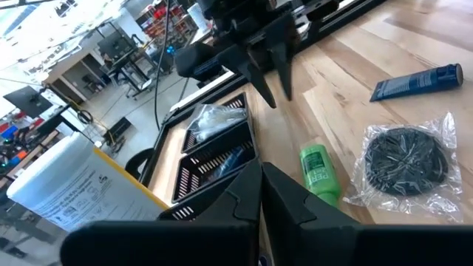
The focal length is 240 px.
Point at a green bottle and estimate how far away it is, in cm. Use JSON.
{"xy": [321, 180], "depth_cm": 28.4}
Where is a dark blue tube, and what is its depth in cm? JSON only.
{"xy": [440, 78], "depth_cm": 29.7}
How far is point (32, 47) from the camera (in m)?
4.35
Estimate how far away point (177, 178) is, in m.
0.42
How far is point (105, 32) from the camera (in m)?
4.77
